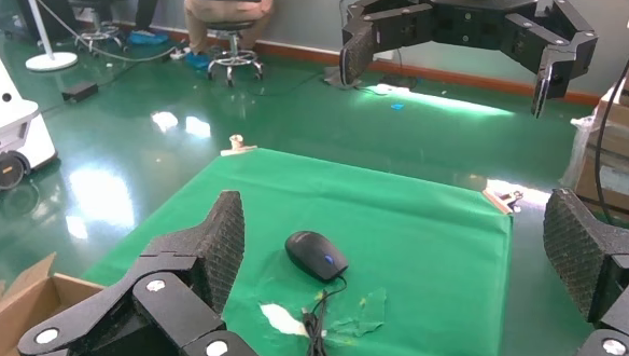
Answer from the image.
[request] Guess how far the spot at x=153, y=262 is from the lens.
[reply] 12 cm.
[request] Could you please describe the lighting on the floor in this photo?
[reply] The room is brightly lit, with strong glare reflecting off the shiny floor in several spots.
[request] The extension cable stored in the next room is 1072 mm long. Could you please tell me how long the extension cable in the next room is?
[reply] The extension cable in the next room is 1072 mm long.
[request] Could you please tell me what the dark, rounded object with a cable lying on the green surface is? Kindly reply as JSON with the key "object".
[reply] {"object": "computer mouse"}
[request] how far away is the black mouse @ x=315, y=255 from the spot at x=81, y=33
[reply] 329 cm.
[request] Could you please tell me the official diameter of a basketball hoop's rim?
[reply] 18 inches (about 46 cm)
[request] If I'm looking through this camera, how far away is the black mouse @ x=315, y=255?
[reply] 68 cm.
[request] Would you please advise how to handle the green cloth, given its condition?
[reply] Please handle it gently and avoid pulling near the torn area, so that the damage doesn't get worse.
